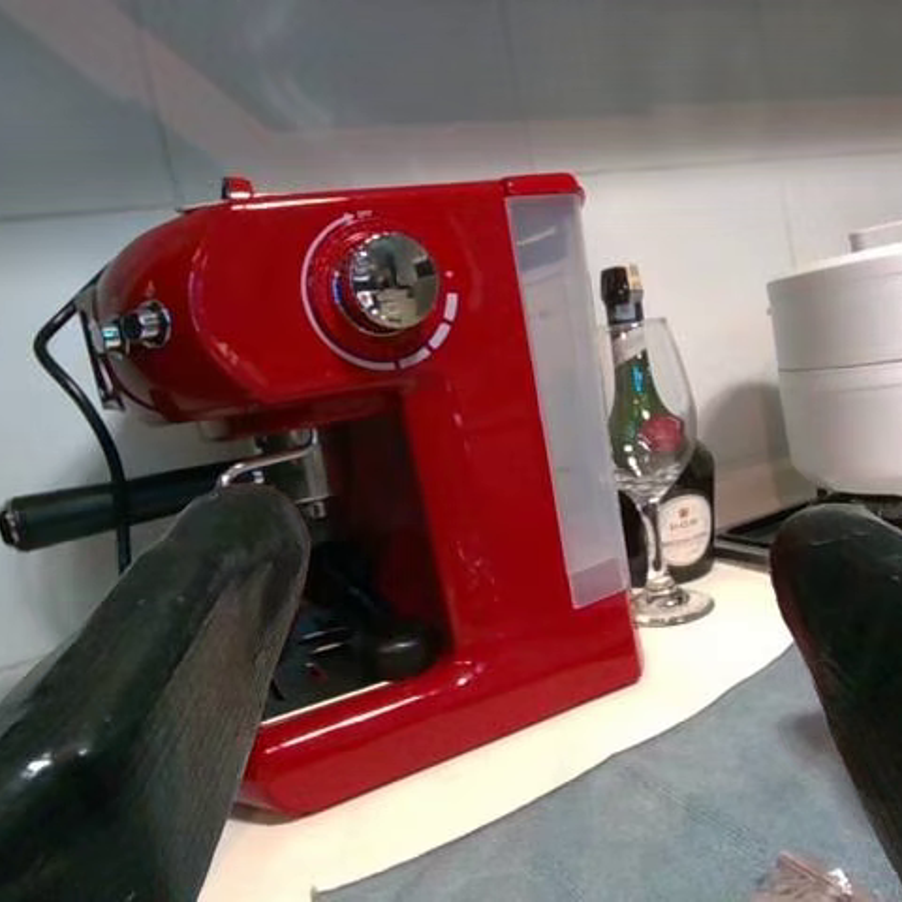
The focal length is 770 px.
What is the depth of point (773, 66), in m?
0.795
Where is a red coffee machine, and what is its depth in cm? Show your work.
Location: (399, 329)
Edge pixels: (307, 195), (496, 736)
Size in pixels = √((496 − 307)² + (736 − 195)²) = 573 px
Real size ≈ 28.3 cm
Depth = focal length × real size ÷ size in pixels = 770 × 28.3 ÷ 573 = 38.0 cm
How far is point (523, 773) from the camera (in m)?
0.362
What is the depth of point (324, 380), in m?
0.354
